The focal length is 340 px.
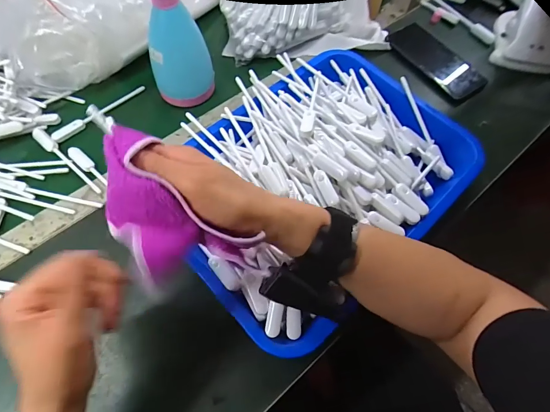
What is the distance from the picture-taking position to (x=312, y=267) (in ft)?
0.947

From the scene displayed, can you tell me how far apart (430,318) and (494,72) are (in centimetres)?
45.4

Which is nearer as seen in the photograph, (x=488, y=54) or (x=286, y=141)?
(x=286, y=141)

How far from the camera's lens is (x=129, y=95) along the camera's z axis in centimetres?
50.3

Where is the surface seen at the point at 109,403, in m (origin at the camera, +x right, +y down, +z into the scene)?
(-0.162, 0.194, 0.333)

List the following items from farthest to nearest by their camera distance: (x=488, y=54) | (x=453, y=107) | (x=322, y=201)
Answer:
(x=488, y=54) > (x=453, y=107) > (x=322, y=201)

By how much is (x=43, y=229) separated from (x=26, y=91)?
0.209m

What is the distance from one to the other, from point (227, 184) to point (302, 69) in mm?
289

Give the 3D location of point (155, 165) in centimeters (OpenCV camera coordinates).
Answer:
(-8.9, -3.0, 25.5)

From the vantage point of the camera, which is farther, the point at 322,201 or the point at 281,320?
the point at 322,201

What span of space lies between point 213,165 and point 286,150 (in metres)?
0.148

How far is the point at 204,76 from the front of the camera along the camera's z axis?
1.601 feet

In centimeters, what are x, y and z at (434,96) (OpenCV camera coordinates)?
(24.2, -16.6, 51.8)

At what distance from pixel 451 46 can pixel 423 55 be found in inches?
2.31

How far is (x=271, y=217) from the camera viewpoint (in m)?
0.267

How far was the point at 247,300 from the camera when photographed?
0.341 meters

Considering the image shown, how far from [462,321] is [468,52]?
478 millimetres

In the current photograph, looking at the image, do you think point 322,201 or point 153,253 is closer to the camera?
point 153,253

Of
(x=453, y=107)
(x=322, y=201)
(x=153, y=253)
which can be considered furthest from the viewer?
(x=453, y=107)

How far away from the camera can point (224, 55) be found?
1.815 ft

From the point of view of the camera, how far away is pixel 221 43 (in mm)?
568

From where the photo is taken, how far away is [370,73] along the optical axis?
47.9 cm

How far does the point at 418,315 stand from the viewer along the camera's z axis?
302 millimetres
